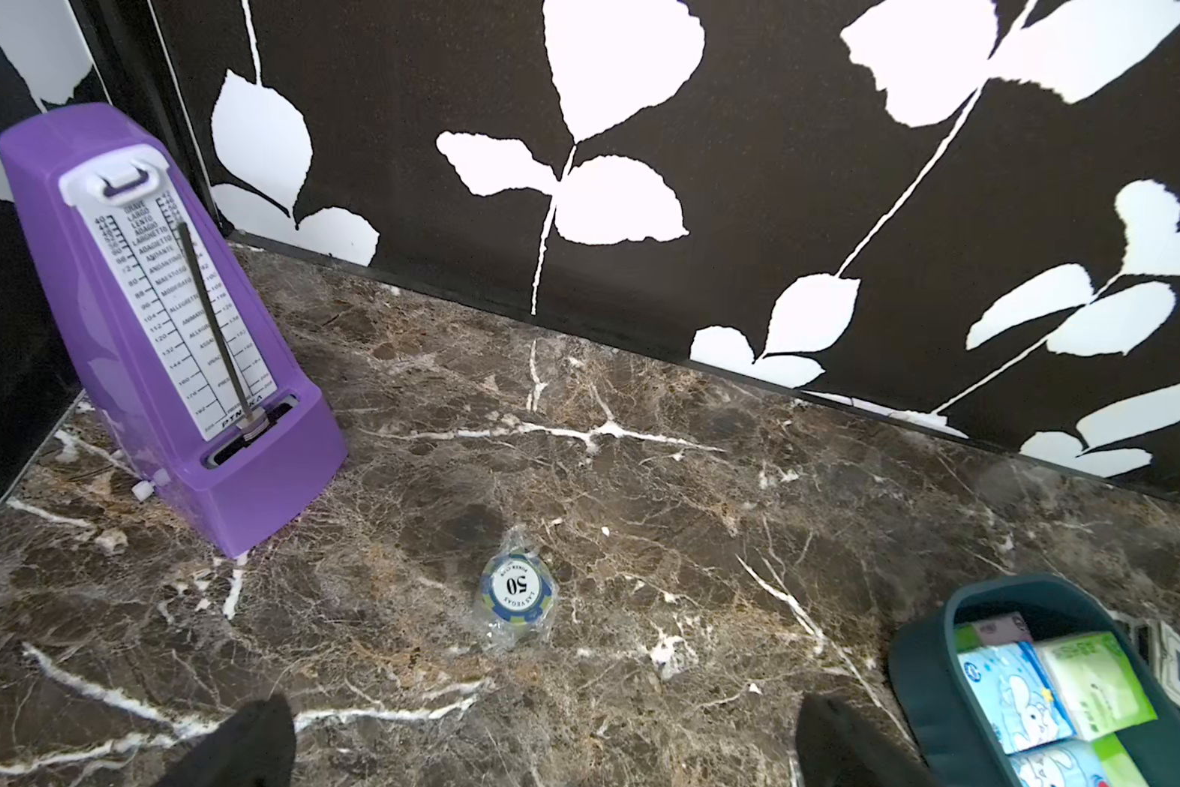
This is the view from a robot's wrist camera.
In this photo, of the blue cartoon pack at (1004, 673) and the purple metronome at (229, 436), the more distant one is the blue cartoon pack.
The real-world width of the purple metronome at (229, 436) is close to 9 cm.
